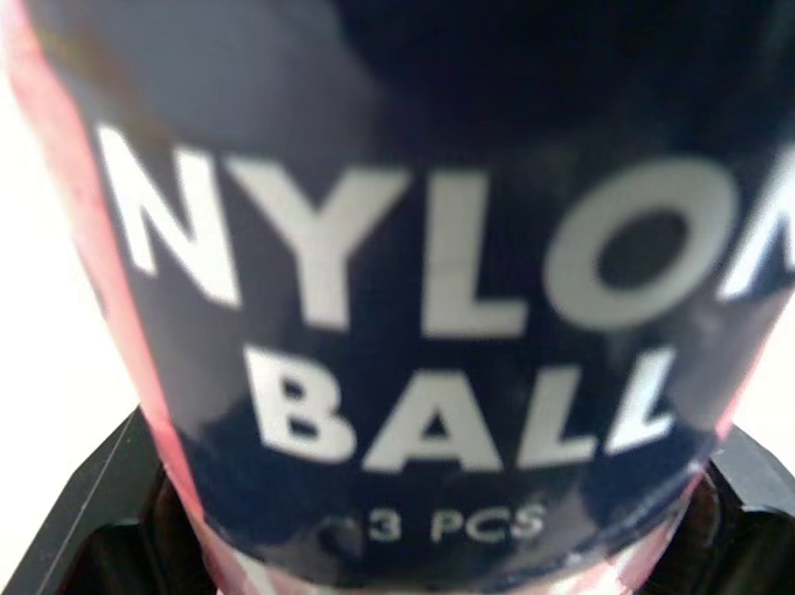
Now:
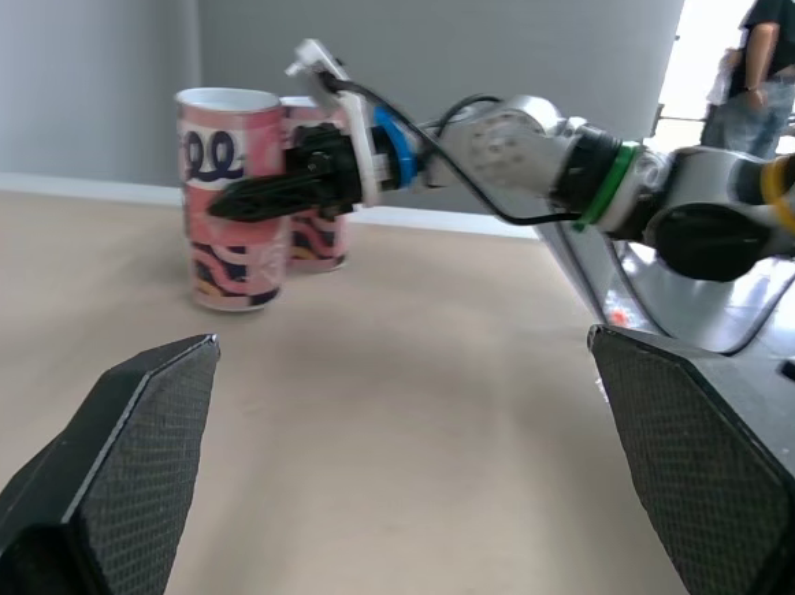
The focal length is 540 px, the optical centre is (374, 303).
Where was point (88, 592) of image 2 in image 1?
on the gripper
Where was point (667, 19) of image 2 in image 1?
out of view
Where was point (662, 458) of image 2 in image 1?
on the gripper
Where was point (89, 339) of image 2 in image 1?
out of view
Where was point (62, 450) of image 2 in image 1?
on the gripper
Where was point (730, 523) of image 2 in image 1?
on the gripper
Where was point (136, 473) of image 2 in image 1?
on the gripper
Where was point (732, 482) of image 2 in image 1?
on the gripper
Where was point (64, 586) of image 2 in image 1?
on the gripper
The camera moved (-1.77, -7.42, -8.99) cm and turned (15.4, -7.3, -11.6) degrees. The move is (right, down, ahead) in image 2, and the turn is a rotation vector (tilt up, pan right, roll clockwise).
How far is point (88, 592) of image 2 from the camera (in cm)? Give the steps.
Same point in image 1: it moves with the camera, so can't triangulate
Estimated depth ~ 5.9 cm
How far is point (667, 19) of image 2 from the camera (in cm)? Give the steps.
Same point in image 1: out of view, so can't triangulate
Estimated depth ~ 84.6 cm
